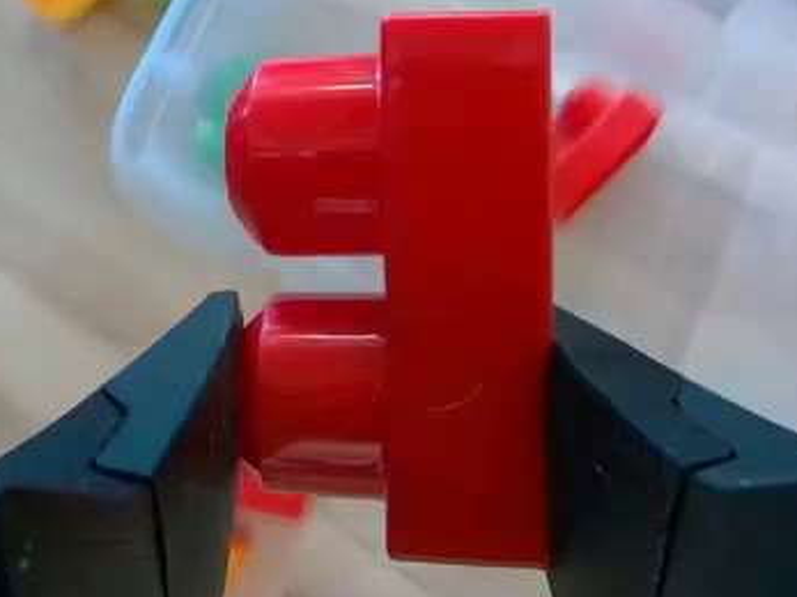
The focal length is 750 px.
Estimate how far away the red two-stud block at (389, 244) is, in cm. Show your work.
Actual size: about 6.1 cm
Edge pixels: (389, 19), (389, 549)
Size in the image = 549 - 19 = 530 px
Depth = focal length * actual size / size in the image = 750 * 6.1 / 530 = 8.6 cm
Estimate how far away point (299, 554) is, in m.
0.347
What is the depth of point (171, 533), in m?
0.065
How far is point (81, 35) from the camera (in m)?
0.434
